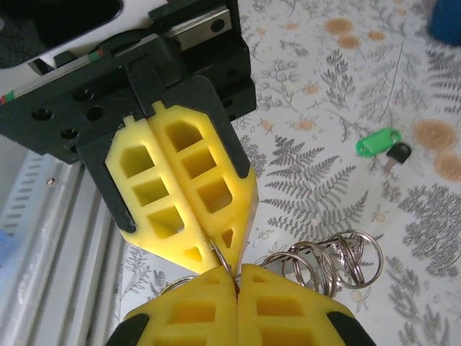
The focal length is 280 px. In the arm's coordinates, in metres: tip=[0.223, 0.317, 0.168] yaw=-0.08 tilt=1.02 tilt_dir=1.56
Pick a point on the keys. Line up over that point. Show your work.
Keys: pixel (378, 140)
Where the gripper would land: (257, 323)
Gap right in the picture ≈ 0.137 m
Gap up in the picture ≈ 0.160 m
Picture right, in the arm's axes = (cos(yaw), sin(yaw)) = (cos(-0.08), sin(-0.08)) = (0.997, -0.080)
Picture up, in the arm's axes = (-sin(yaw), cos(yaw)) = (0.080, 0.997)
Move = gap right × picture right + gap up × picture up = 0.137 × (0.997, -0.080) + 0.160 × (0.080, 0.997) = (0.149, 0.149) m
Goal = tip + move = (0.223, 0.317) + (0.149, 0.149) = (0.372, 0.466) m
Length of the move = √(0.149² + 0.149²) = 0.211 m
Lined up to begin with (within 0.02 m)? 0.211 ≥ 0.02, so no
